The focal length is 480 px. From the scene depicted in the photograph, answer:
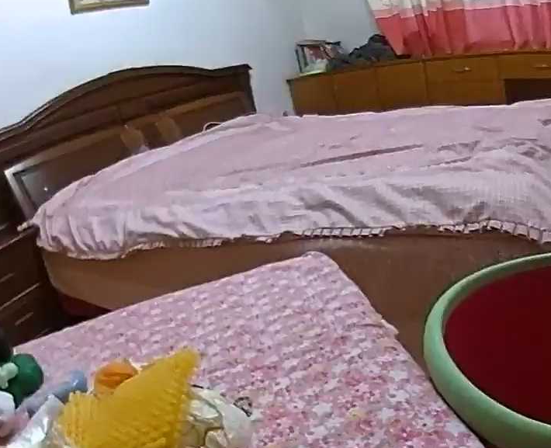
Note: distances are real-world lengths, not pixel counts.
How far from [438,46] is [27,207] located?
282.5 centimetres

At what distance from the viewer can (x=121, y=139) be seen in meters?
2.522

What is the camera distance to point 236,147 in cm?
235.7

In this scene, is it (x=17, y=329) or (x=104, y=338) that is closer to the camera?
(x=104, y=338)

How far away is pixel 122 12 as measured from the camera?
2.601m

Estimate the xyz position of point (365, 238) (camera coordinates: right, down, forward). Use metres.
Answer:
(0.179, 0.028, 0.955)

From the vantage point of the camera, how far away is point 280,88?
3755mm

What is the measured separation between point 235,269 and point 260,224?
13.1cm

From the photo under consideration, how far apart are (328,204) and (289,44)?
3.119 m

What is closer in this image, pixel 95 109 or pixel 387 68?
pixel 95 109

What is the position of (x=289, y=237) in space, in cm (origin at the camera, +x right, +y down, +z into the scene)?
(3.2, 2.9, 107.0)

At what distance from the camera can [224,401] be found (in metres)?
0.290

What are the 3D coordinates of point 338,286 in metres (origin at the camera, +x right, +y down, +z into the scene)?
(0.066, 0.065, 0.499)

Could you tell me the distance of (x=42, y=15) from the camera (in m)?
2.204

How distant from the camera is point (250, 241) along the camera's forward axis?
1135 mm

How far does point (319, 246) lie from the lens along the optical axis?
102.3cm

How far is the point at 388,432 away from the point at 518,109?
6.473 ft

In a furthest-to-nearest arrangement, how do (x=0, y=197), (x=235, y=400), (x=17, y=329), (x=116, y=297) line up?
(x=0, y=197) > (x=17, y=329) > (x=116, y=297) > (x=235, y=400)

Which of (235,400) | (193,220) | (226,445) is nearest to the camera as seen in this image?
(226,445)

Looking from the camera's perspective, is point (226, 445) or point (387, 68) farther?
point (387, 68)

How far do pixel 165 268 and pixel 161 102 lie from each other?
173.2 cm

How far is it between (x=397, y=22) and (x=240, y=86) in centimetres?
122.9

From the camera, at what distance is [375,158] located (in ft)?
4.621
